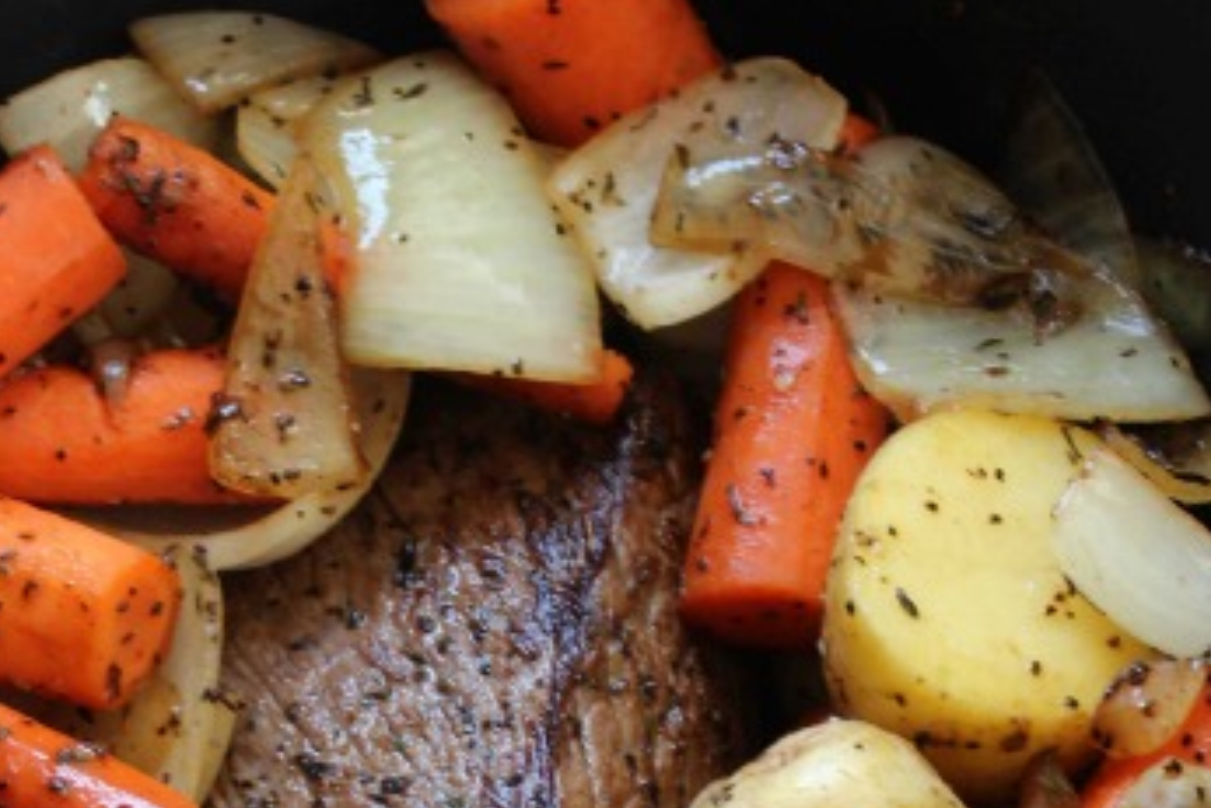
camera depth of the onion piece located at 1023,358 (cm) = 68
